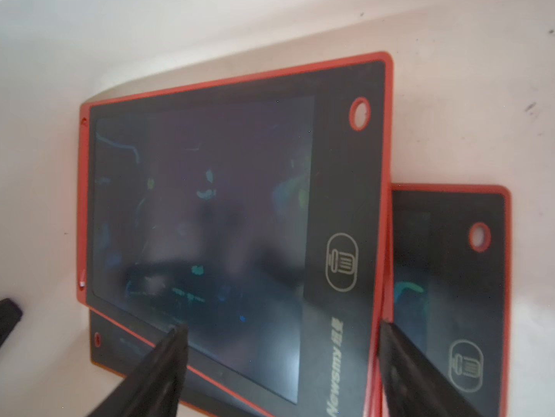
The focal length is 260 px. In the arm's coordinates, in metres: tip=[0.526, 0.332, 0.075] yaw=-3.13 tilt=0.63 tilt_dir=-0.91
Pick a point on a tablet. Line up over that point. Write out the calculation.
Tablet: at (234, 180)
Spot straight below the gripper: (297, 320)
Error right in the picture ≈ -0.033 m
Error up in the picture ≈ 0.056 m
Picture right, in the arm's axes = (cos(yaw), sin(yaw)) = (cos(-3.13), sin(-3.13)) = (-1.000, -0.012)
Picture up, in the arm's axes = (-sin(yaw), cos(yaw)) = (0.012, -1.000)
Move = error right × picture right + error up × picture up = -0.033 × (-1.000, -0.012) + 0.056 × (0.012, -1.000) = (0.034, -0.056) m
Target = tip + move = (0.526, 0.332) + (0.034, -0.056) = (0.560, 0.276) m
Distance to move = √(0.034² + (-0.056)²) = 0.066 m
Already lined up (within 0.02 m)? 0.066 ≥ 0.02, so no
